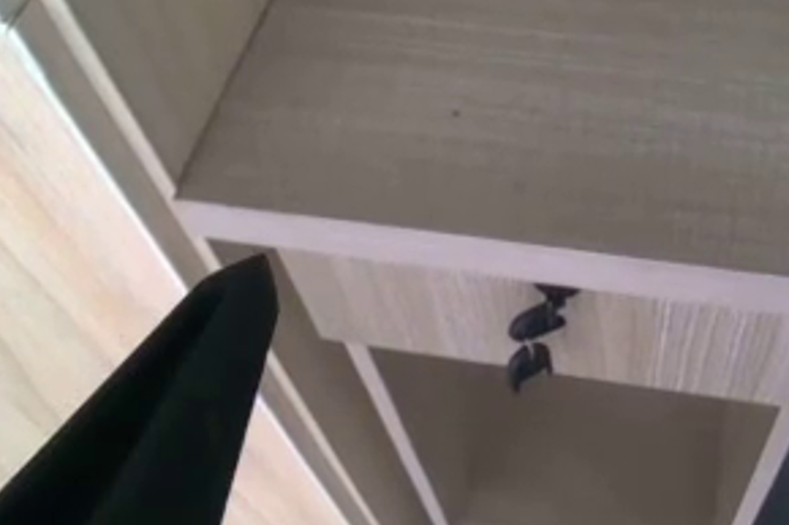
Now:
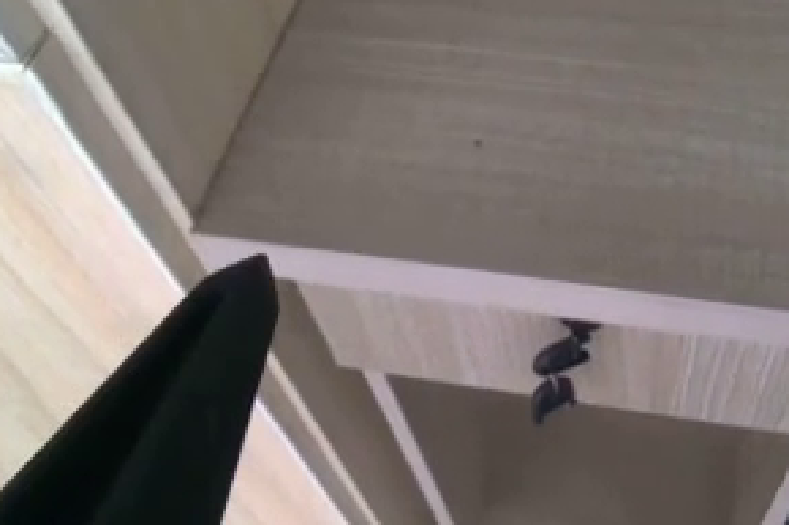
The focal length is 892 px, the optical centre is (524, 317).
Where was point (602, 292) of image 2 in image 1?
[578, 256]
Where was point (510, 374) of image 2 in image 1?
[489, 343]
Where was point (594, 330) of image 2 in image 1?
[570, 296]
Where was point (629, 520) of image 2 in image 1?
[615, 504]
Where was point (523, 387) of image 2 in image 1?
[501, 357]
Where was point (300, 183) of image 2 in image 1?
[281, 151]
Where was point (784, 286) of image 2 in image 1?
[753, 249]
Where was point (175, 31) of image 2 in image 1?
out of view
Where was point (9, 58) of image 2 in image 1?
out of view
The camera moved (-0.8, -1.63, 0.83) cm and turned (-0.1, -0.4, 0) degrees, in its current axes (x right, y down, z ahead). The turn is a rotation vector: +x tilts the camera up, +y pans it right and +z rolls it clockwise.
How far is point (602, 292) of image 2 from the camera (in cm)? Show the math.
Same point in image 1: (578, 256)
Lens distortion: small
Without the rotation = (578, 256) rotated by (0.1, 0.4, 0) degrees = (584, 254)
Parallax in y = 254 − 292 = -38 px
Pixels from centre = 254 − 317 = -63 px
Depth = (focal length × move down − pixels from centre × move ahead) ÷ parallax = (892 × (-1.63) − (-63) × 0.83) ÷ (-38) = (-1453.96 − (-52.29)) ÷ (-38) = -1401.67 ÷ (-38) = 36.9 cm
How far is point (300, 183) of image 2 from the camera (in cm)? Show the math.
Same point in image 1: (281, 151)
Lens distortion: small
Without the rotation = (281, 151) rotated by (0.1, 0.4, 0) degrees = (288, 150)
Parallax in y = 150 − 183 = -33 px
Pixels from centre = 150 − 317 = -167 px
Depth = (focal length × move down − pixels from centre × move ahead) ÷ parallax = (892 × (-1.63) − (-167) × 0.83) ÷ (-33) = (-1453.96 − (-138.61)) ÷ (-33) = -1315.35 ÷ (-33) = 39.9 cm
